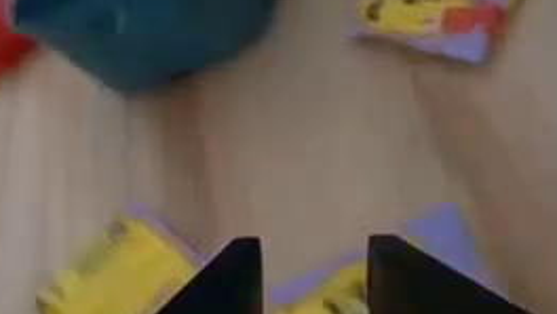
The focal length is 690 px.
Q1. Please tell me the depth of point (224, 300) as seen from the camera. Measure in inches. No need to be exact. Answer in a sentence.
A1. The distance between the lens and point (224, 300) is 3 in.

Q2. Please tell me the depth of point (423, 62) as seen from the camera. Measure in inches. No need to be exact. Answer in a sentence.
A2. The distance between the lens and point (423, 62) is 13 in.

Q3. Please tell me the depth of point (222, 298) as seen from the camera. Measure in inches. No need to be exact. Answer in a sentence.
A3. The distance between the lens and point (222, 298) is 3 in.

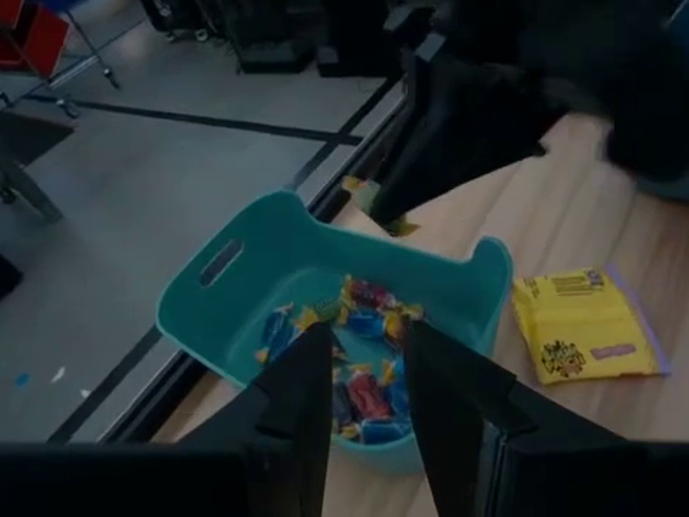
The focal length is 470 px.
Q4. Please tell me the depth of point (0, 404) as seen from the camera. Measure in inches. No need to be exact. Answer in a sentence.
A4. The distance between the lens and point (0, 404) is 60 in.

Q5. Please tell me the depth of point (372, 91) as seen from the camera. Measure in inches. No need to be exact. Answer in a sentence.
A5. The distance between the lens and point (372, 91) is 93 in.

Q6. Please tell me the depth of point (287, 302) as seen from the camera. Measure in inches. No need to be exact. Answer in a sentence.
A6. The distance between the lens and point (287, 302) is 15 in.

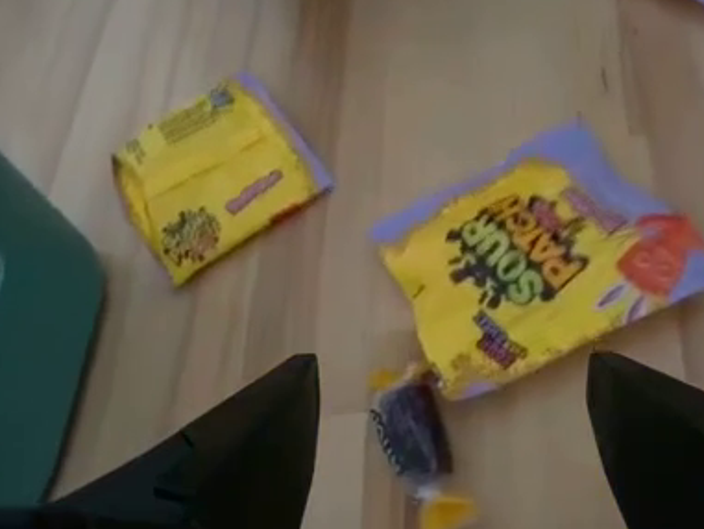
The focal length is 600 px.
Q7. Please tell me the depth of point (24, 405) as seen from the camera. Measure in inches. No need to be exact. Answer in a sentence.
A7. The distance between the lens and point (24, 405) is 8 in.

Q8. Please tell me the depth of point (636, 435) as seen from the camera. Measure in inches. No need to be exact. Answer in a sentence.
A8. The distance between the lens and point (636, 435) is 3 in.

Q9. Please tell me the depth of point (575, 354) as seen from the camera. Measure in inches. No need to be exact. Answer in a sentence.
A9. The distance between the lens and point (575, 354) is 7 in.

